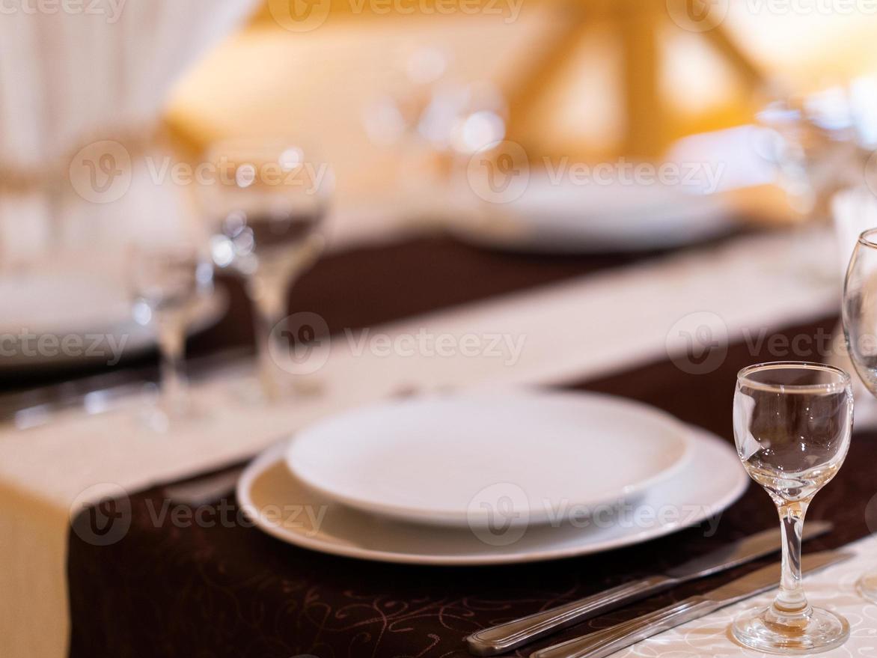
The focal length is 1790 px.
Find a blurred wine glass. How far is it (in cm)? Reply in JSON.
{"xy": [267, 236], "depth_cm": 109.0}
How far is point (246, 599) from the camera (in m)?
0.80
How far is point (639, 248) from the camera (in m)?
1.45
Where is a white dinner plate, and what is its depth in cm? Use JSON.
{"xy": [487, 543], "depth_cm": 80.1}
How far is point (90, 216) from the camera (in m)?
1.38
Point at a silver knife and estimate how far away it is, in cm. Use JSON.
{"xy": [631, 592], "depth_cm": 76.7}
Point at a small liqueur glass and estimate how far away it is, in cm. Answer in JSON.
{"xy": [792, 476], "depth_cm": 72.7}
